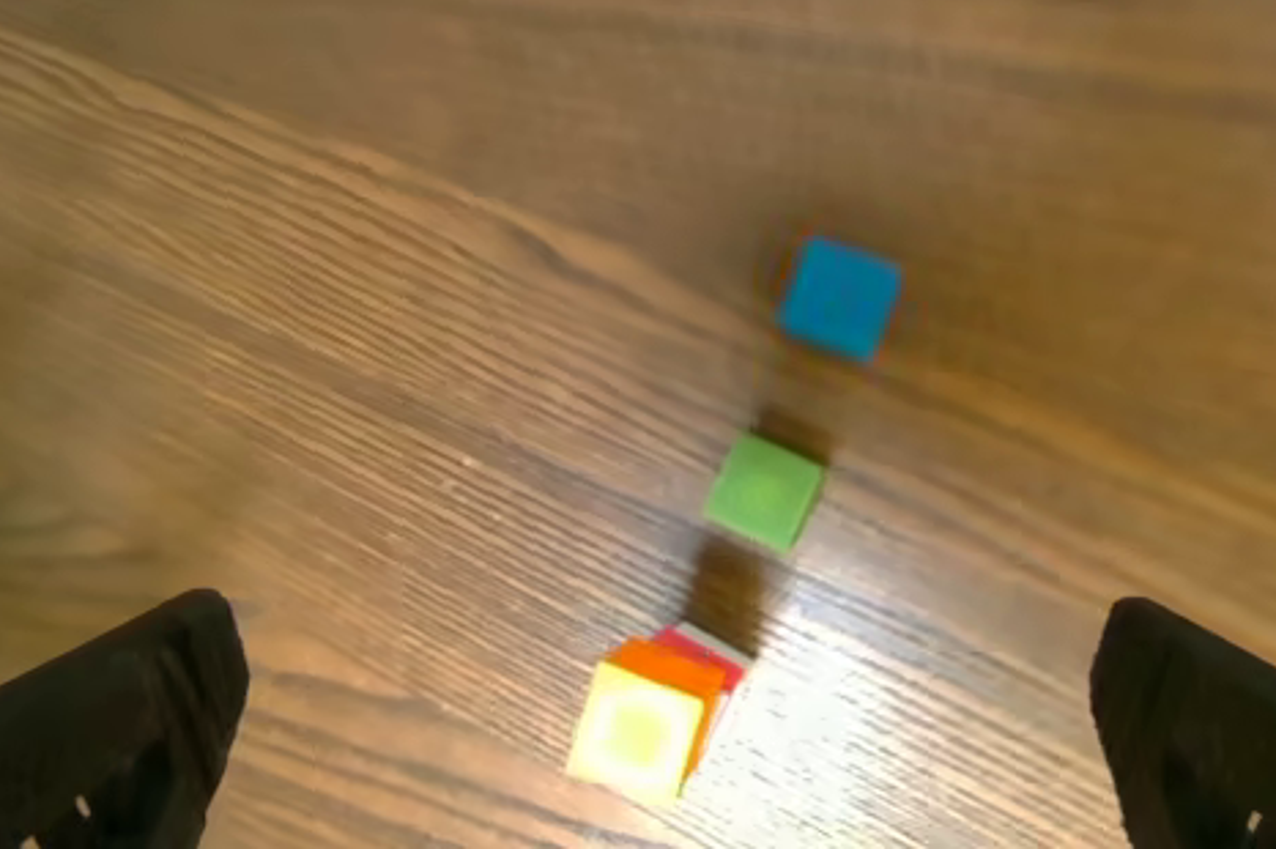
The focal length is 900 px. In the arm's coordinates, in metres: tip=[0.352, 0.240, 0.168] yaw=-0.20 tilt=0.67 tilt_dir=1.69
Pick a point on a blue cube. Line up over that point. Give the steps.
Blue cube: pixel (839, 297)
Going straight down, the gripper lands at: (809, 547)
Error right in the picture ≈ 0.011 m
Error up in the picture ≈ 0.072 m
Picture right, in the arm's axes = (cos(yaw), sin(yaw)) = (cos(-0.20), sin(-0.20)) = (0.980, -0.199)
Picture up, in the arm's axes = (-sin(yaw), cos(yaw)) = (0.199, 0.980)
Move = error right × picture right + error up × picture up = 0.011 × (0.980, -0.199) + 0.072 × (0.199, 0.980) = (0.025, 0.068) m
Goal = tip + move = (0.352, 0.240) + (0.025, 0.068) = (0.377, 0.308) m
Distance to move = √(0.025² + 0.068²) = 0.072 m
Lined up before the move (within 0.02 m)? 0.072 ≥ 0.02, so no
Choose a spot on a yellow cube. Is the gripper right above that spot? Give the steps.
Yellow cube: pixel (636, 724)
Going straight down, the gripper lands at: (809, 547)
Error right in the picture ≈ -0.033 m
Error up in the picture ≈ -0.037 m
Picture right, in the arm's axes = (cos(yaw), sin(yaw)) = (cos(-0.20), sin(-0.20)) = (0.980, -0.199)
Picture up, in the arm's axes = (-sin(yaw), cos(yaw)) = (0.199, 0.980)
Move = error right × picture right + error up × picture up = -0.033 × (0.980, -0.199) + (-0.037) × (0.199, 0.980) = (-0.040, -0.030) m
Goal = tip + move = (0.352, 0.240) + (-0.040, -0.030) = (0.312, 0.210) m
Distance to move = √((-0.040)² + (-0.030)²) = 0.050 m
Lined up (within 0.02 m)? 0.050 ≥ 0.02, so no
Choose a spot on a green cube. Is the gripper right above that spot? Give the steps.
Green cube: pixel (765, 491)
Going straight down, the gripper lands at: (809, 547)
Error right in the picture ≈ -0.009 m
Error up in the picture ≈ 0.016 m
Picture right, in the arm's axes = (cos(yaw), sin(yaw)) = (cos(-0.20), sin(-0.20)) = (0.980, -0.199)
Picture up, in the arm's axes = (-sin(yaw), cos(yaw)) = (0.199, 0.980)
Move = error right × picture right + error up × picture up = -0.009 × (0.980, -0.199) + 0.016 × (0.199, 0.980) = (-0.006, 0.017) m
Goal = tip + move = (0.352, 0.240) + (-0.006, 0.017) = (0.346, 0.257) m
Distance to move = √((-0.006)² + 0.017²) = 0.018 m
Lined up (within 0.02 m)? 0.018 < 0.02, so yes
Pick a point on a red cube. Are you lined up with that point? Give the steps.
Red cube: pixel (716, 658)
Going straight down, the gripper lands at: (809, 547)
Error right in the picture ≈ -0.022 m
Error up in the picture ≈ -0.029 m
Picture right, in the arm's axes = (cos(yaw), sin(yaw)) = (cos(-0.20), sin(-0.20)) = (0.980, -0.199)
Picture up, in the arm's axes = (-sin(yaw), cos(yaw)) = (0.199, 0.980)
Move = error right × picture right + error up × picture up = -0.022 × (0.980, -0.199) + (-0.029) × (0.199, 0.980) = (-0.027, -0.024) m
Goal = tip + move = (0.352, 0.240) + (-0.027, -0.024) = (0.325, 0.216) m
Distance to move = √((-0.027)² + (-0.024)²) = 0.036 m
Lined up (within 0.02 m)? 0.036 ≥ 0.02, so no
